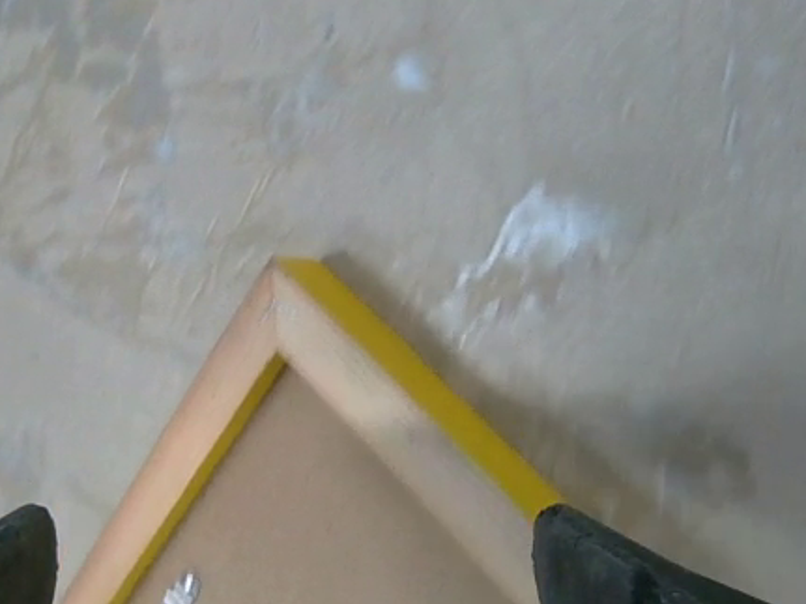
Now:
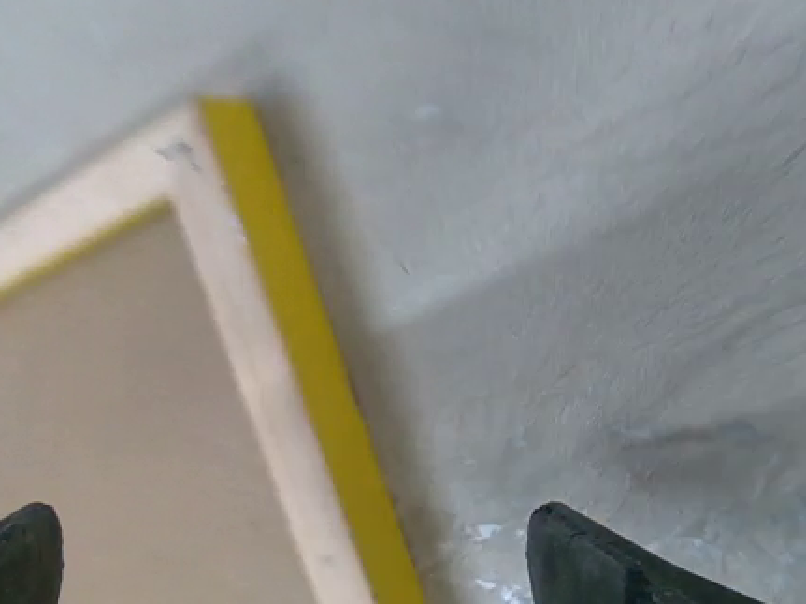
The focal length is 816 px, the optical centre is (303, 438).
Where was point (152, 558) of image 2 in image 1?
out of view
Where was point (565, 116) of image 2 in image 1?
out of view
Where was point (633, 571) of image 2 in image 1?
on the gripper
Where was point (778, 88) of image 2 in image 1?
out of view
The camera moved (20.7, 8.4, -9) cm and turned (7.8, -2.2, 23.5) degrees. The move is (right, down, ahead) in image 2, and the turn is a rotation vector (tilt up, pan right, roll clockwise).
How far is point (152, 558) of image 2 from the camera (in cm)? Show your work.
Match in image 1: out of view, so can't triangulate
Depth by eye ~ 23.4 cm
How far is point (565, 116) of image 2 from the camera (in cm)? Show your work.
Match in image 1: out of view, so can't triangulate
Depth by eye ~ 14.6 cm
